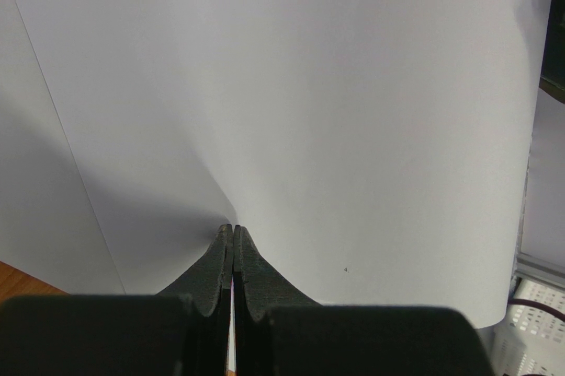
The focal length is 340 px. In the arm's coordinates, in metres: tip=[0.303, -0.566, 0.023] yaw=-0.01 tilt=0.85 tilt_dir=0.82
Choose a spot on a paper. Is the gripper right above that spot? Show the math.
Paper: pixel (336, 113)
Spot straight below the gripper: (228, 231)
Offset right in the image ~ 0.056 m
Offset up in the image ~ 0.051 m
Image right, in the arm's axes = (cos(yaw), sin(yaw)) = (cos(-0.01), sin(-0.01)) = (1.000, -0.010)
Image up, in the arm's axes = (-sin(yaw), cos(yaw)) = (0.010, 1.000)
Move = offset right * image right + offset up * image up = 0.056 * (1.000, -0.010) + 0.051 * (0.010, 1.000) = (0.057, 0.050) m
Target = tip + move = (0.303, -0.566) + (0.057, 0.050) = (0.360, -0.516) m
Distance to move = sqrt(0.057**2 + 0.050**2) = 0.076 m
Lined up (within 0.02 m)? 0.076 >= 0.02, so no
